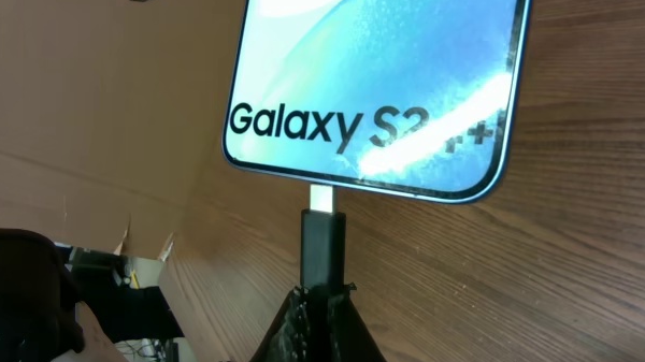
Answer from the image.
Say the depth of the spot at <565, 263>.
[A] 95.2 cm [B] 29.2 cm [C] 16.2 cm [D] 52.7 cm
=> [B]
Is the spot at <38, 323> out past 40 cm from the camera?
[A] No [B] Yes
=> [A]
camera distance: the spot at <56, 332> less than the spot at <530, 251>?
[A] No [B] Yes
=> [B]
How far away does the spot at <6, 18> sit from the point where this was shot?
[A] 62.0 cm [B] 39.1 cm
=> [A]
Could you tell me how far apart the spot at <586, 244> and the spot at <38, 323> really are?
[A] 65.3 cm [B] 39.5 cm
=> [B]
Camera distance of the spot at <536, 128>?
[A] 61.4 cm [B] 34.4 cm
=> [B]
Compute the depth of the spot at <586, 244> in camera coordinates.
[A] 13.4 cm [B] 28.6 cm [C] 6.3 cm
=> [B]
